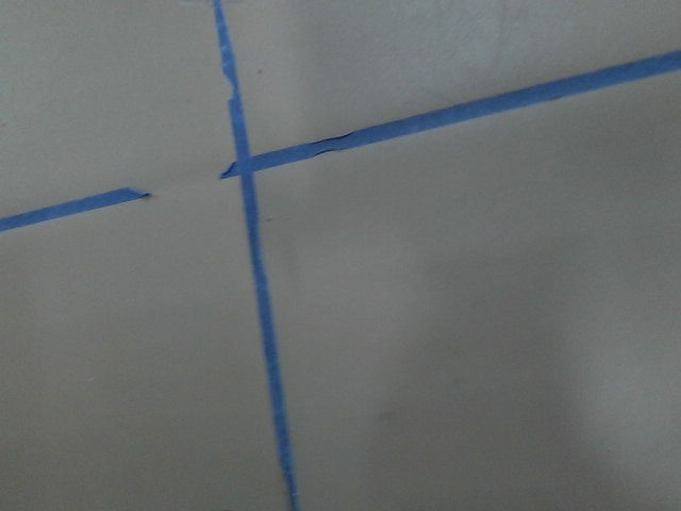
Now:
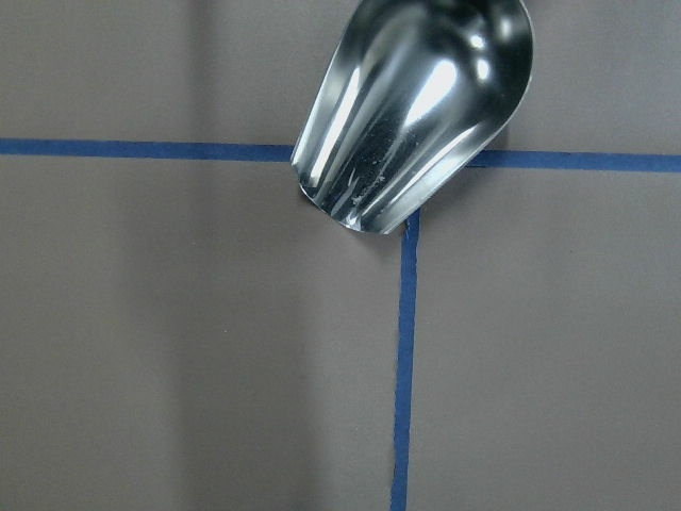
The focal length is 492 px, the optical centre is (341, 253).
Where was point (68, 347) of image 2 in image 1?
[582, 317]
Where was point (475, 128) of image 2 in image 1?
out of view
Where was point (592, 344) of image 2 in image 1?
out of view
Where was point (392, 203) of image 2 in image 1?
out of view
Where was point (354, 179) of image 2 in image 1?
out of view
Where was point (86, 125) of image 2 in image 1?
[564, 61]
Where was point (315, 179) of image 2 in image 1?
out of view
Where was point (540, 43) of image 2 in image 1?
out of view
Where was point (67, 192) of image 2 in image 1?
[553, 140]
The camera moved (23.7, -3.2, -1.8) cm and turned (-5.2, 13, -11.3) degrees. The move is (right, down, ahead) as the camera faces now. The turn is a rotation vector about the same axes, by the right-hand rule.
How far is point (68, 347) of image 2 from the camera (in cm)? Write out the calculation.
Match in image 1: (582, 317)
Lens distortion: small
With the camera's turn undone = (582, 317) rotated by (5.2, -13, 11.3) degrees = (443, 301)
Disparity in x = 443 − 68 = 375 px
Pixels from centre = 443 − 341 = 102 px
Depth = (focal length × move right − pixels from centre × move ahead) ÷ disparity = (492 × 23.7 − 102 × (-1.8)) ÷ 375 = (11660.4 − (-183.6)) ÷ 375 = 11844 ÷ 375 = 31.6 cm
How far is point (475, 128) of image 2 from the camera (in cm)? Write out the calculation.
Match in image 1: out of view, so can't triangulate
Depth ≈ 26.7 cm
